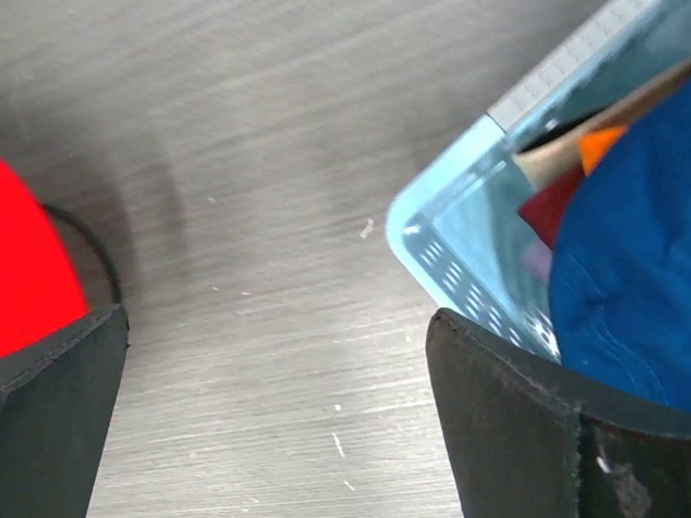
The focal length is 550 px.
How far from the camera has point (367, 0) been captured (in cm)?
30.8

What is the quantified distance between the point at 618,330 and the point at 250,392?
0.223 m

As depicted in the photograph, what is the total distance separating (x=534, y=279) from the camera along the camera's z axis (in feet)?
0.977

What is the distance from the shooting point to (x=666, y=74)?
228mm

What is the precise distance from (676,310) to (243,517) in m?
0.293

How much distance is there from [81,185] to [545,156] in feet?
0.966

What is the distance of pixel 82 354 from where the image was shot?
11.2cm

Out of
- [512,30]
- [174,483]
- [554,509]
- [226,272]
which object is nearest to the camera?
[554,509]

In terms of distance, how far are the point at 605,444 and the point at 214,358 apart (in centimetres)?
31.1

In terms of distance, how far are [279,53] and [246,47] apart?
2.2 cm

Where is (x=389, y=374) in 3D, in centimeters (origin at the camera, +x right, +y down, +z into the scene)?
(2.5, 6.9, 33.1)

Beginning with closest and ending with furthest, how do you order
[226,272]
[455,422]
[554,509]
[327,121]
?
[554,509], [455,422], [327,121], [226,272]

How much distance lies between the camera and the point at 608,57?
25.2cm

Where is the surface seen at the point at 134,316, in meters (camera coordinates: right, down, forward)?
(-0.147, 0.041, 0.366)

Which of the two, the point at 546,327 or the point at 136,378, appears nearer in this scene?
the point at 546,327

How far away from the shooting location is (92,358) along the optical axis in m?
0.118

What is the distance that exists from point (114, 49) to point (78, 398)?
1.003ft

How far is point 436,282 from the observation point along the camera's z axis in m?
0.235

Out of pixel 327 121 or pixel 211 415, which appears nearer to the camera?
pixel 327 121

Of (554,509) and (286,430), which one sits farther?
(286,430)

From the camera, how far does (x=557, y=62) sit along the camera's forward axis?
8.44 inches

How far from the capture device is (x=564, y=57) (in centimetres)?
21.4

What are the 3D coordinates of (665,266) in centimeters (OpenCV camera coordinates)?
(10.7, 0.3, 19.7)
